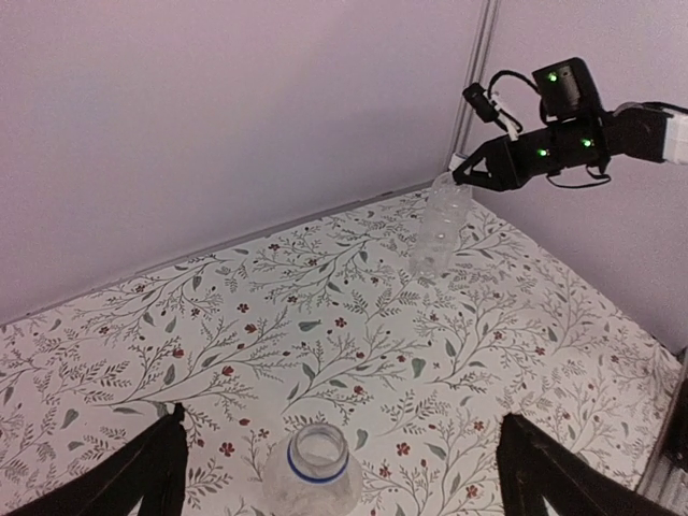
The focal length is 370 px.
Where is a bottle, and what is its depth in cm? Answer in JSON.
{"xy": [447, 204], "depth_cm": 51.6}
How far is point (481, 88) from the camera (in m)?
0.41
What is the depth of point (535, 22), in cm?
60.1
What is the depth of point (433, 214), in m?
0.54
